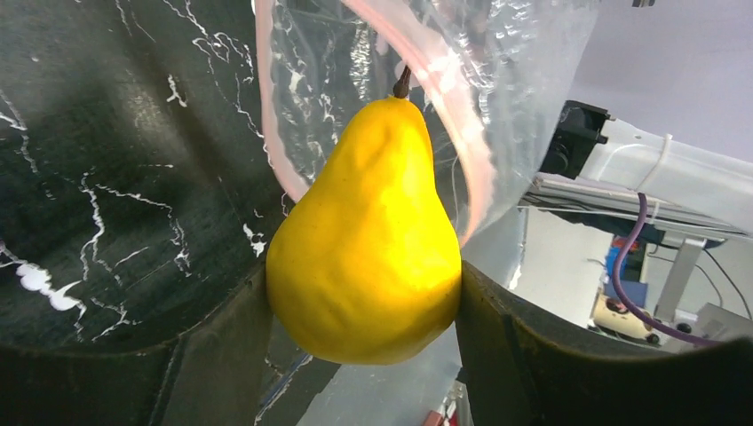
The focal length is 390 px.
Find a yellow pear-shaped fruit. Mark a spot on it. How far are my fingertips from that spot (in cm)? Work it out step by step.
Where the fingertips would meet: at (363, 262), depth ≈ 14.9 cm
Yellow pear-shaped fruit: at (364, 253), depth ≈ 11.2 cm
Ahead = object depth - fingertip depth = 11.2 - 14.9 = -3.7 cm
Right of the fingertips ≈ 0.1 cm
Down from the fingertips ≈ -0.7 cm
Straight-line distance = sqrt(ahead^2 + right^2 + down^2) = sqrt((-3.7)^2 + 0.1^2 + (-0.7)^2) = 3.8 cm
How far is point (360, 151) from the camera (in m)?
0.119
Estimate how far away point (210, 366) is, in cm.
8.0
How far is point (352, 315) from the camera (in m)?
0.112
